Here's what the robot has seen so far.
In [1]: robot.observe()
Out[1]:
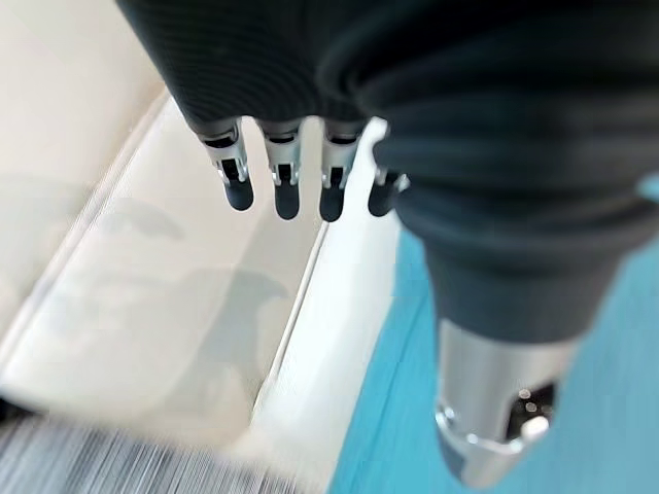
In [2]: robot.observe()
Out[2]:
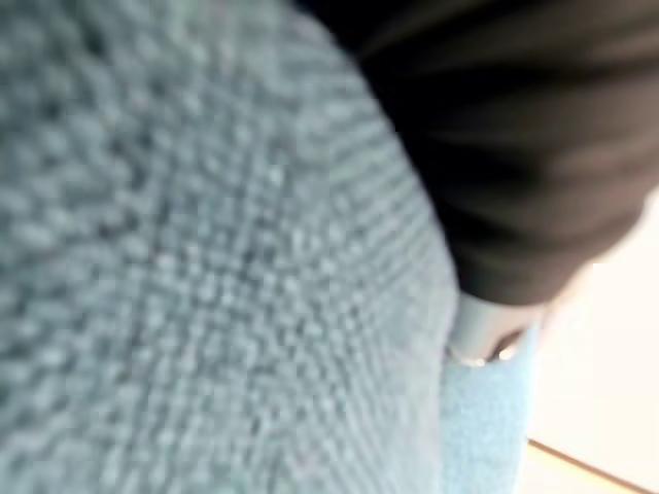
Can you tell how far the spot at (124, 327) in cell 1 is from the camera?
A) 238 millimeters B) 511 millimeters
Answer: A
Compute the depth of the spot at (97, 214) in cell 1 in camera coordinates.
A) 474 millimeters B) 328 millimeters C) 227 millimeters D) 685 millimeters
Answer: C
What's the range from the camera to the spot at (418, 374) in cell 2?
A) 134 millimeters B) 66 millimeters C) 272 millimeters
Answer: B
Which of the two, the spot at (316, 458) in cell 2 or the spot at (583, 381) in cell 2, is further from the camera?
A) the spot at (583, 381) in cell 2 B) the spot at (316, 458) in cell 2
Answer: A
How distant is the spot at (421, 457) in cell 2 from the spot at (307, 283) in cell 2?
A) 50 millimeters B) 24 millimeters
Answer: A
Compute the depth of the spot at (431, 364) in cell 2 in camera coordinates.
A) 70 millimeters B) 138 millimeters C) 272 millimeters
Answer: A
